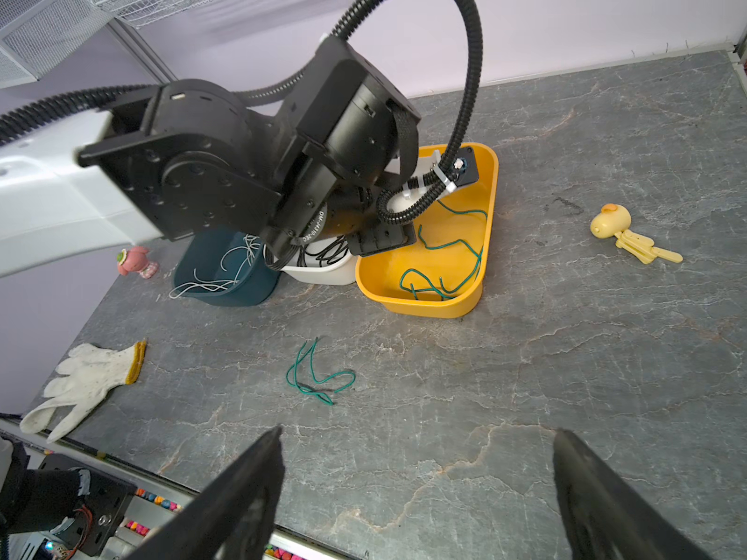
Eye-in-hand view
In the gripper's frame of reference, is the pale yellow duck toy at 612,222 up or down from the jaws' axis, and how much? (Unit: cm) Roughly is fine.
3 cm down
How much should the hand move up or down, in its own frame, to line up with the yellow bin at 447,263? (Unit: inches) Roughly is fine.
4 in down
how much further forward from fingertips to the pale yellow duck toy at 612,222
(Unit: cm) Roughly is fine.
28 cm
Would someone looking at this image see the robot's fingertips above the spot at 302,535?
yes
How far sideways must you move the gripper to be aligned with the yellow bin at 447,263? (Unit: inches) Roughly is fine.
2 in right
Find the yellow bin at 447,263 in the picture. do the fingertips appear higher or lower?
lower
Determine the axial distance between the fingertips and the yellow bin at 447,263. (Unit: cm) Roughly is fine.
33 cm
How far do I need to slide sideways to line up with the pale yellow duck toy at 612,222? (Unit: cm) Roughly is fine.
23 cm right
